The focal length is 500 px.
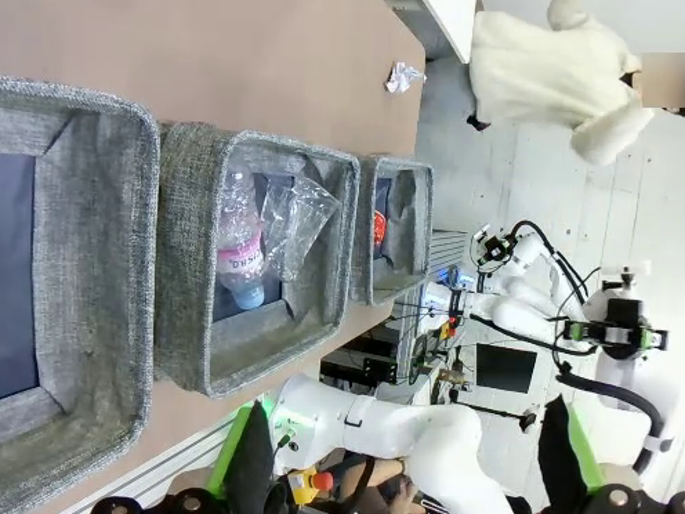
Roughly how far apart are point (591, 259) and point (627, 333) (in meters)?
2.902

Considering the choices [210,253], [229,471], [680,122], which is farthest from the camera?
[680,122]

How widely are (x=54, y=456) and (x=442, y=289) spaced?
6.342 ft

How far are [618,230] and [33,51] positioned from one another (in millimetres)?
3537

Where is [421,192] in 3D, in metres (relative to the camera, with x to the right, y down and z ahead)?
(0.147, -0.121, 0.923)

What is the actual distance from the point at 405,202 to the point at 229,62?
52.6 cm

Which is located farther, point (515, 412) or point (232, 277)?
point (515, 412)

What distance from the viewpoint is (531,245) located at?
6.289 ft

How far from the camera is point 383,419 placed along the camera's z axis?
0.900 m

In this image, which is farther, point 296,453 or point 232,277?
point 296,453

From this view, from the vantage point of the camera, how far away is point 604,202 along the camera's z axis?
10.272ft

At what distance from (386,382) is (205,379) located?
5.784 ft

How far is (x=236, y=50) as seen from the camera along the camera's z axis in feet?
1.531

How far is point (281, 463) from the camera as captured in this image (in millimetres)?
956

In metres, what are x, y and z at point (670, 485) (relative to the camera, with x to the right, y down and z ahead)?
(2.576, 1.790, 3.055)

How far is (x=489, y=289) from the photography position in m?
2.154

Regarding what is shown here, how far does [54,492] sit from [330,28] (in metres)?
0.616

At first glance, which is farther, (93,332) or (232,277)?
(232,277)

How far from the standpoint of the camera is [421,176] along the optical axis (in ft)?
3.012

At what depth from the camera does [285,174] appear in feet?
1.920

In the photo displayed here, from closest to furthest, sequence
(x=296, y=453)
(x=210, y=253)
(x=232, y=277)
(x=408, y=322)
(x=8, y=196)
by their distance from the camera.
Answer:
(x=8, y=196)
(x=210, y=253)
(x=232, y=277)
(x=296, y=453)
(x=408, y=322)

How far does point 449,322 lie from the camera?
7.661ft

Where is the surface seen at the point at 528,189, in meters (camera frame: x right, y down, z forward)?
(1.302, -0.484, 3.347)
